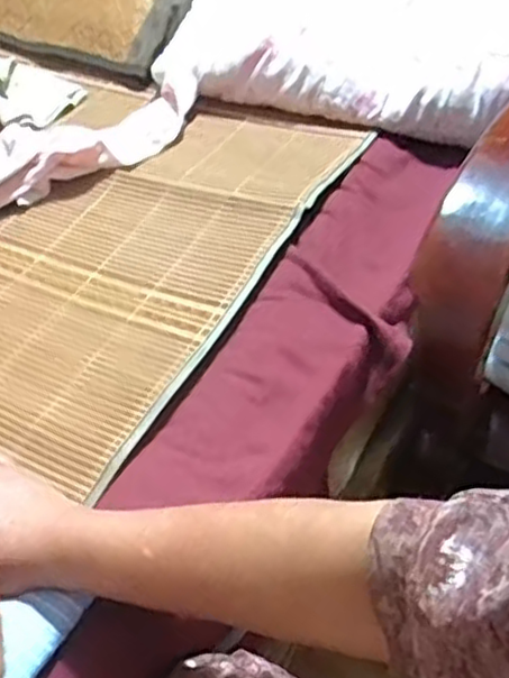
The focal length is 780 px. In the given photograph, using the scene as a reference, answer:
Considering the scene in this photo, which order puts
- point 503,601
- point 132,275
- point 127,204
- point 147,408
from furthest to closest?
point 127,204, point 132,275, point 147,408, point 503,601

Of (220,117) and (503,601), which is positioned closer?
(503,601)

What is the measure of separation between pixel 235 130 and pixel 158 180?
0.13m

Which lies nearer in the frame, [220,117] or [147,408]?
[147,408]

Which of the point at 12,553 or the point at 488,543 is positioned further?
the point at 12,553

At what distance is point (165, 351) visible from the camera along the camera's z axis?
0.65 meters

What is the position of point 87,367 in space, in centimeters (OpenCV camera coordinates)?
(-14.3, 2.5, 65.4)

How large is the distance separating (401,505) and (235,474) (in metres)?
0.22

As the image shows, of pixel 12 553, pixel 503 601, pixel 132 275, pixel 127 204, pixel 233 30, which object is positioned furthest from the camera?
pixel 233 30

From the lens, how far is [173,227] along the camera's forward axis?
762 millimetres

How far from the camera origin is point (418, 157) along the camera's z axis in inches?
32.96

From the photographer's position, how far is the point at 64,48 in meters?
1.04

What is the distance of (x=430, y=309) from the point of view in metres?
0.59

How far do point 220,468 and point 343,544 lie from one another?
21.6 cm

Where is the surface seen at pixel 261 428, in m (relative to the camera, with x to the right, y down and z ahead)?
(0.005, 0.070, 0.605)

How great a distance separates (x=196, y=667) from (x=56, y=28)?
87.3 cm

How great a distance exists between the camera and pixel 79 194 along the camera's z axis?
2.735 feet

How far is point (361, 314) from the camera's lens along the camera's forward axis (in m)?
0.68

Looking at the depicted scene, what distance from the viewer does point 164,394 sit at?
0.62 m

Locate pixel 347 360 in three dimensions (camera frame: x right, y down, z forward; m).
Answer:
(0.075, 0.019, 0.644)

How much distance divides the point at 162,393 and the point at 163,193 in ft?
0.89

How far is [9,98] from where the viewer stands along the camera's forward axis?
998mm

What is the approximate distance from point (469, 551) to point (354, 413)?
1.056 ft
